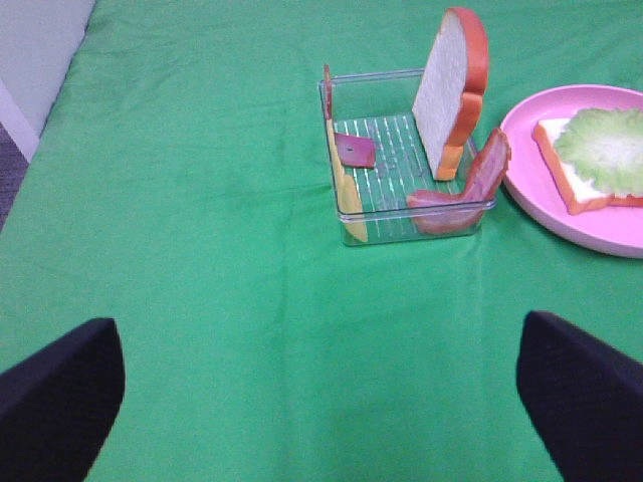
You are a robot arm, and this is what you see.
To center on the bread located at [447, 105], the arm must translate right.
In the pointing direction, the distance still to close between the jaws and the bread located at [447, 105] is 35.3 cm.
